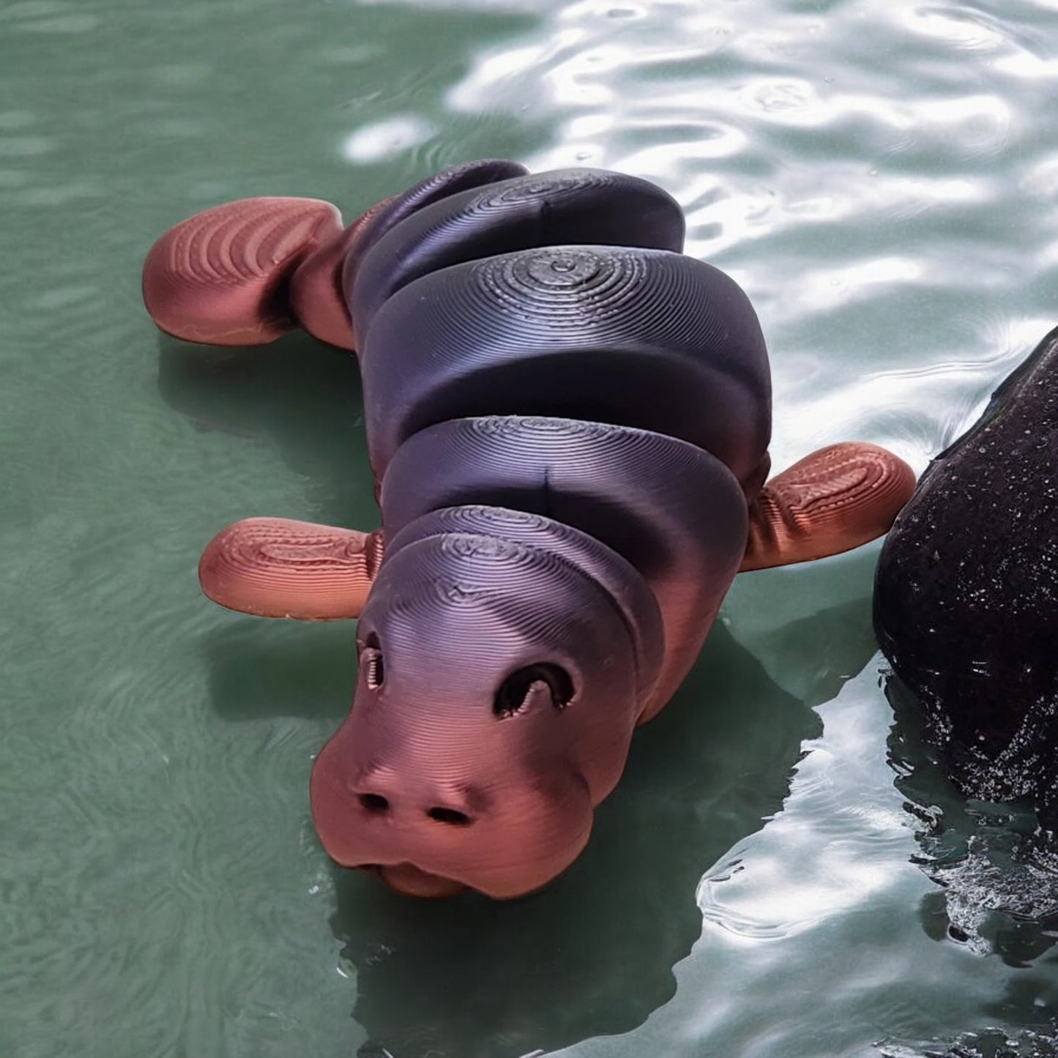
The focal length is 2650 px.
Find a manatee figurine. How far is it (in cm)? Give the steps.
Location: (508, 494)
Edges: (492, 161), (529, 891)
Apparent span = sqrt((529 - 492)^2 + (891 - 161)^2) = 731 px
Real span ≈ 11.4 cm
Depth = focal length * real span / apparent span = 2650 * 11.4 / 731 = 41.3 cm
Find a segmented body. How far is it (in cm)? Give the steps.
Location: (564, 390)
Edges: (420, 187), (716, 606)
Apparent span = sqrt((716 - 420)^2 + (606 - 187)^2) = 513 px
Real span ≈ 8.1 cm
Depth = focal length * real span / apparent span = 2650 * 8.1 / 513 = 41.8 cm
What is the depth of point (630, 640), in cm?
39.7
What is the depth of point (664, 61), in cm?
59.5
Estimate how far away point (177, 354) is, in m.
0.528
